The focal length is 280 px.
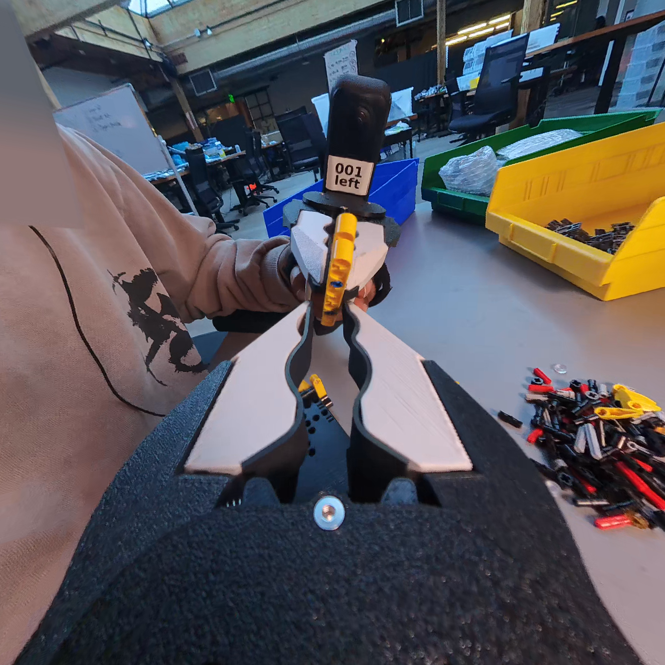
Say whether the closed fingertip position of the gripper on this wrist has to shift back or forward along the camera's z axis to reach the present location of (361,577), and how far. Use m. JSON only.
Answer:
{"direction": "back", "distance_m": 0.109}

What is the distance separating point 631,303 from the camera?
0.272 m

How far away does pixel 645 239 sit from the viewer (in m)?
0.233

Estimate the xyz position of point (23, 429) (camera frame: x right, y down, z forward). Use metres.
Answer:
(-0.168, 0.052, 0.151)

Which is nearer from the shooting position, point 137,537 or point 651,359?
point 137,537

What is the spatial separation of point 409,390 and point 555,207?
0.488 metres

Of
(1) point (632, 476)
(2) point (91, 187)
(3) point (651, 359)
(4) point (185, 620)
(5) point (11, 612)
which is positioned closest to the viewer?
(4) point (185, 620)

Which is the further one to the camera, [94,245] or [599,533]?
[94,245]

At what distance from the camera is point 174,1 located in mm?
4973

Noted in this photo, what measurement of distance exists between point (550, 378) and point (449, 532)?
241mm

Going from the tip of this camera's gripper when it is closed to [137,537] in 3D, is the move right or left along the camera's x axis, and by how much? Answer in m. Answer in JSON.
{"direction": "left", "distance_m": 0.036}

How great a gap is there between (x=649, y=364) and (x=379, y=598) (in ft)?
0.986

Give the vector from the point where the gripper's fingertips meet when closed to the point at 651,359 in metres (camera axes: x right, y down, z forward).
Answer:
(0.254, 0.036, 0.069)

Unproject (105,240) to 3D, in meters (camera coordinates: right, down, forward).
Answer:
(-0.207, -0.084, 0.255)

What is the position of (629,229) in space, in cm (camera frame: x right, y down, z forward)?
(37.2, -12.9, 35.0)

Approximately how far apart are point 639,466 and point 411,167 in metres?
0.571

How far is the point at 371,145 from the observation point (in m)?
0.224

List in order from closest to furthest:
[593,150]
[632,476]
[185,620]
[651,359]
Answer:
[185,620]
[632,476]
[651,359]
[593,150]

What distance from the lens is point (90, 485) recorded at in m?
0.172

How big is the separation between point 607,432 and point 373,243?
19.6 cm

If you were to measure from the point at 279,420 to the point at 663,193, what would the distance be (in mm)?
641

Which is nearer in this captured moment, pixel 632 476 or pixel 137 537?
pixel 137 537

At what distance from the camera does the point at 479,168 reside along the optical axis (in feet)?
1.450

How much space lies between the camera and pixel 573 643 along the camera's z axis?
0.125 feet

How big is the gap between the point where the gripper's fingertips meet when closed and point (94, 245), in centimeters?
23.5

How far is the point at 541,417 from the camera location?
0.654 ft

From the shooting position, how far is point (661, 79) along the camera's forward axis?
3.698 m
